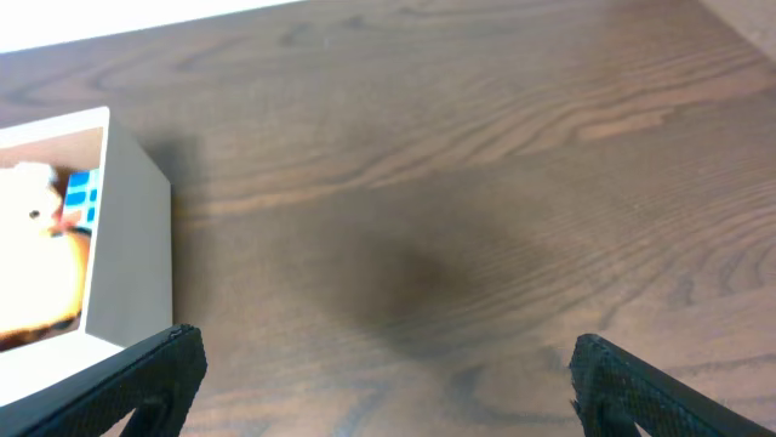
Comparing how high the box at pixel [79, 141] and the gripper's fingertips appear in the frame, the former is higher.
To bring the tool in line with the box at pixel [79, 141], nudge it left.
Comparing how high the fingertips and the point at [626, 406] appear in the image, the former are higher.
